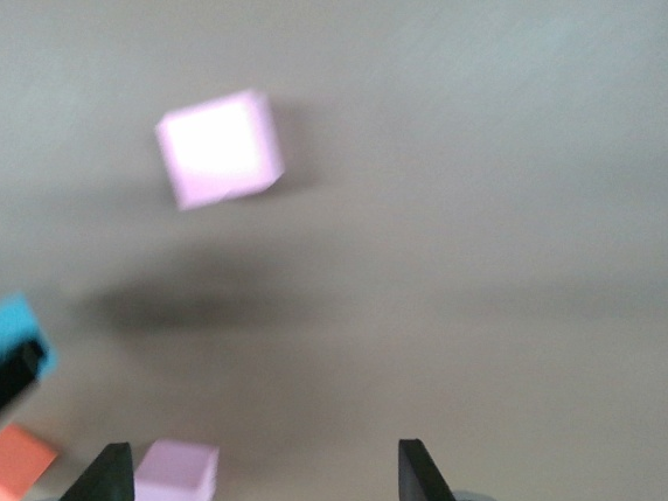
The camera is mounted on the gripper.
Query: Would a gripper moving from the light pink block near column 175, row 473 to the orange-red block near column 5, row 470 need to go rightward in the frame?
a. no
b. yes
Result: a. no
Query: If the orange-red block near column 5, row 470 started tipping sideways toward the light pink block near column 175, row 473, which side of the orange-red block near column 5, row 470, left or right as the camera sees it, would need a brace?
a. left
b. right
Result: b. right
